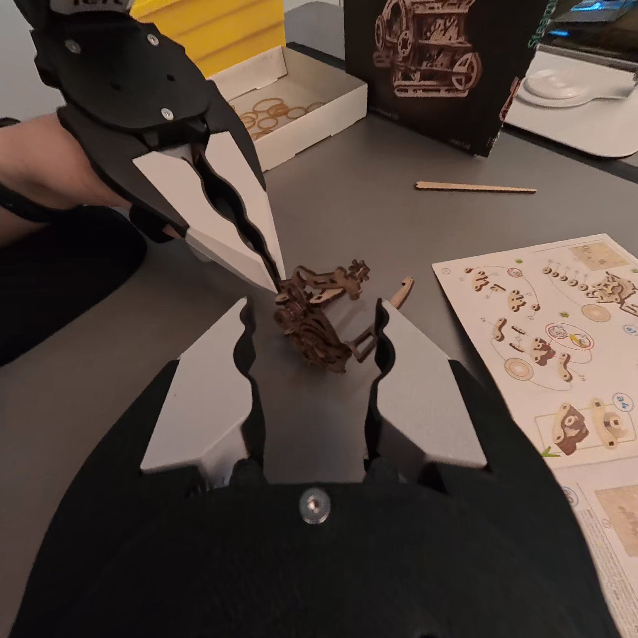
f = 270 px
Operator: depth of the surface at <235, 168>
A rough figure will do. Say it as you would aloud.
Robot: Seventeen centimetres
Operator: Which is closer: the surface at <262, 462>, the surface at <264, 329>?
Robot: The surface at <262, 462>
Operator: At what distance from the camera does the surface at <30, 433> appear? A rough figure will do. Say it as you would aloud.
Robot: Nineteen centimetres
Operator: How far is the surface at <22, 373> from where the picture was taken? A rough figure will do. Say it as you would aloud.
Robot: Twenty-one centimetres
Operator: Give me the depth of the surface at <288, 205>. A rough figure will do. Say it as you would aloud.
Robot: Twenty-seven centimetres
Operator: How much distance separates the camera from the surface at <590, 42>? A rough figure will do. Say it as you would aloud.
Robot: One hundred seventy-five centimetres
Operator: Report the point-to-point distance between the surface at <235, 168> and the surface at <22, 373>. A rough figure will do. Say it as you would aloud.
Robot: Twenty-three centimetres
